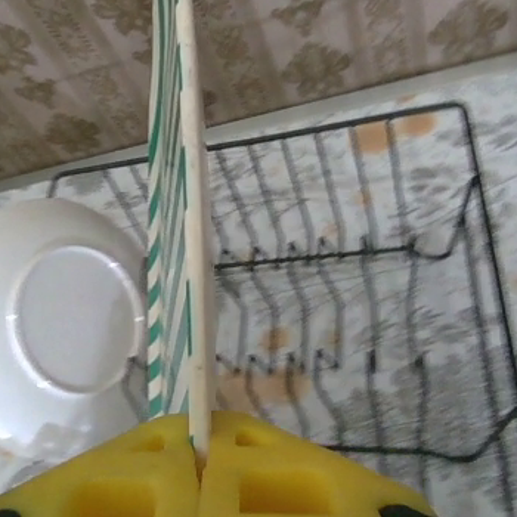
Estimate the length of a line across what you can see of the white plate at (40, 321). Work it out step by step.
Real size ≈ 18.3 cm
Edge pixels: (39, 200), (39, 455)
Apparent size = 455 − 200 = 255 px
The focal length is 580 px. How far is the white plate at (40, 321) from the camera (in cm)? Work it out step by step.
Distance = focal length × real size ÷ apparent size = 580 × 18.3 ÷ 255 = 41.6 cm
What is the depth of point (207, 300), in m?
0.086
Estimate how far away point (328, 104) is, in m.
0.597
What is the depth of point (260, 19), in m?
0.532
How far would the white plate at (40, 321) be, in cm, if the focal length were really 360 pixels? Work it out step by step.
Distance = focal length × real size ÷ apparent size = 360 × 18.3 ÷ 255 = 25.8 cm
